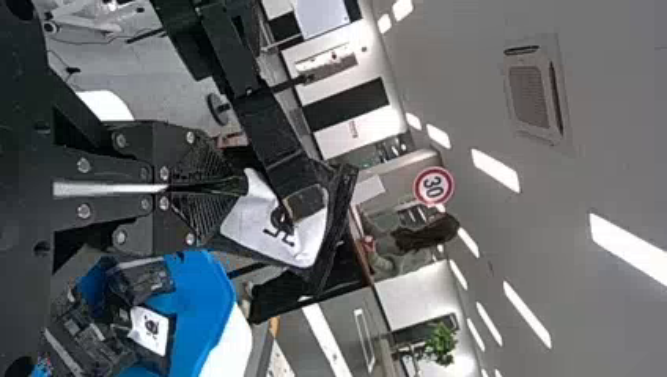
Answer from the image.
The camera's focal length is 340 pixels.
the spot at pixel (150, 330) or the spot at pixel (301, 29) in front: spot at pixel (150, 330)
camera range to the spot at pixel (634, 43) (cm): 191
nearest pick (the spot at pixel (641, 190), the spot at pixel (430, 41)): spot at pixel (641, 190)
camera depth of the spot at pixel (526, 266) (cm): 436
